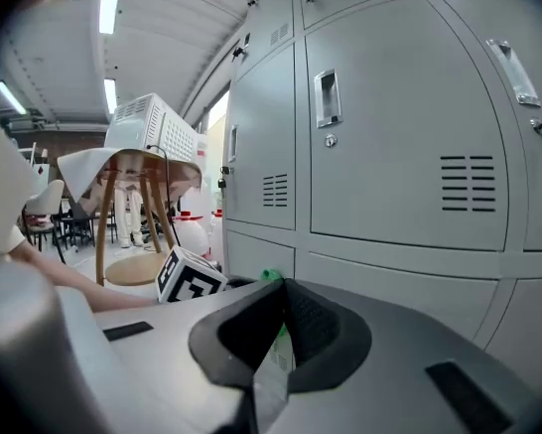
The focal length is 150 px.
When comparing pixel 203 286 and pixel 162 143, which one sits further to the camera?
pixel 162 143

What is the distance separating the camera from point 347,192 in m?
0.187

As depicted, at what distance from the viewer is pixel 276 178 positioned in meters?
0.286

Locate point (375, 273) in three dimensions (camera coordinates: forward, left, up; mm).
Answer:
(164, -136, -77)

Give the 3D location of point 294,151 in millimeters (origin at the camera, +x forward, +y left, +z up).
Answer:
(250, -40, 117)

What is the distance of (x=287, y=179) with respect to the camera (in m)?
0.266

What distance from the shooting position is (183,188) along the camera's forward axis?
3.022ft

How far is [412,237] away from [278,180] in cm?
23.5

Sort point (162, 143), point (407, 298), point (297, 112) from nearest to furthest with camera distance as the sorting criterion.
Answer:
1. point (407, 298)
2. point (297, 112)
3. point (162, 143)

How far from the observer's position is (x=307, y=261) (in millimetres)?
246

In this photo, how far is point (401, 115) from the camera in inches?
4.75

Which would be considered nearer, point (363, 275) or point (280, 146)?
point (363, 275)

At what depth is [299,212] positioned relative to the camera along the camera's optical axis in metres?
0.252

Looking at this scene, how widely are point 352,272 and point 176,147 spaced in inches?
33.65

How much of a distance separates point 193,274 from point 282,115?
1.024 ft

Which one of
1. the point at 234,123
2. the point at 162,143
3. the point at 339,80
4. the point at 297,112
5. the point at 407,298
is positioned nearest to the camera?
the point at 407,298

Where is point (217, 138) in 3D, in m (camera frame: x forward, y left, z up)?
(2.402, 0.961, 1.367)

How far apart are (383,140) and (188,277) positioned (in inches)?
11.63

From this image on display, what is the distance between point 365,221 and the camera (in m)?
0.172

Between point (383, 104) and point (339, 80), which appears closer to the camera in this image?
point (383, 104)

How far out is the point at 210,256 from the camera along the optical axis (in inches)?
40.70

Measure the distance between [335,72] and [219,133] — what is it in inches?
105.62

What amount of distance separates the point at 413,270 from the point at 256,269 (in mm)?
314
